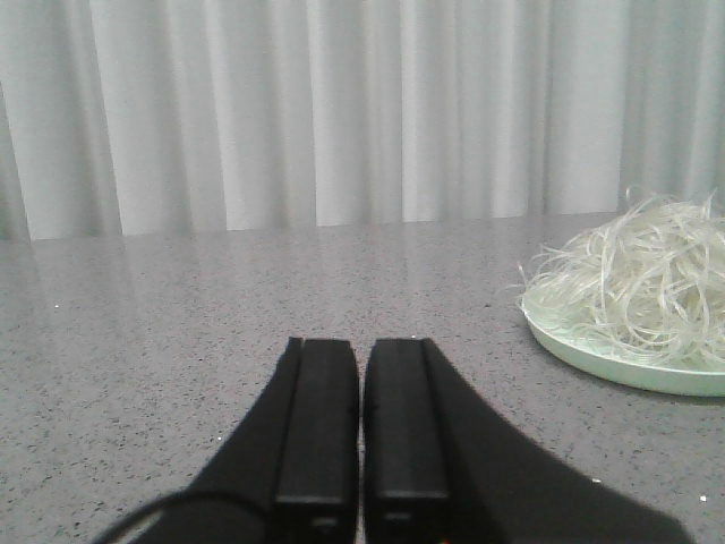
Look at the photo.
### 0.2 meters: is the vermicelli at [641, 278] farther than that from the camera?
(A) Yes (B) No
A

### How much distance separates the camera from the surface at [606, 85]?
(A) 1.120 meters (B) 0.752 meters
B

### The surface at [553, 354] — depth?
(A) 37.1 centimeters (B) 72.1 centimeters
A

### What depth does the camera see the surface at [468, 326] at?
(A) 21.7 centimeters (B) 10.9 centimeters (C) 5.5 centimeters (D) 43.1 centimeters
D

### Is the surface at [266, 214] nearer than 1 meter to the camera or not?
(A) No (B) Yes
B

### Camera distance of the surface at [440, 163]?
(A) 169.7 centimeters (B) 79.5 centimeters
B

